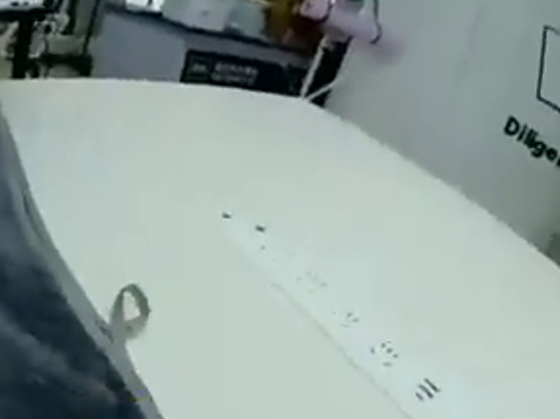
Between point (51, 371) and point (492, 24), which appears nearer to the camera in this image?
point (51, 371)

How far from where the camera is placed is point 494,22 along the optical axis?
2.075 meters

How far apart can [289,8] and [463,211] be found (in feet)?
7.717

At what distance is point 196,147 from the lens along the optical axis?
50.7 centimetres

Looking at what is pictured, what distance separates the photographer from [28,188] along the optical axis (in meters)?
0.306

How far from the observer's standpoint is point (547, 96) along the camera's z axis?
1966 mm

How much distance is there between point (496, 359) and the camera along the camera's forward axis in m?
0.318

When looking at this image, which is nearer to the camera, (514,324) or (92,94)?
(514,324)

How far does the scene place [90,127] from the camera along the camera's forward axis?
1.526 feet

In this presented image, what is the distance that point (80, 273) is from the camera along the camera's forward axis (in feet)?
0.799

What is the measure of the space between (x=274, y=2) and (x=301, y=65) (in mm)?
500

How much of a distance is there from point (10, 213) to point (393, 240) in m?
0.385

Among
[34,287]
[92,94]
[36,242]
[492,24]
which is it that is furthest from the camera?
[492,24]

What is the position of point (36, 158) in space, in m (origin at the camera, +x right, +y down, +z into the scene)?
(-0.239, -0.058, 0.357)

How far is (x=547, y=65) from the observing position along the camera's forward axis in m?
1.933

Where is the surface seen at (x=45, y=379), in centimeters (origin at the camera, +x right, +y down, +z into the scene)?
(-11.1, 7.7, 16.0)

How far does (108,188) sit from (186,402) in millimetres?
227

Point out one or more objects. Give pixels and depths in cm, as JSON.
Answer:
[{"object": "white power strip", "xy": [328, 316], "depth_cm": 29.5}, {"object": "table", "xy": [205, 191], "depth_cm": 40.6}]
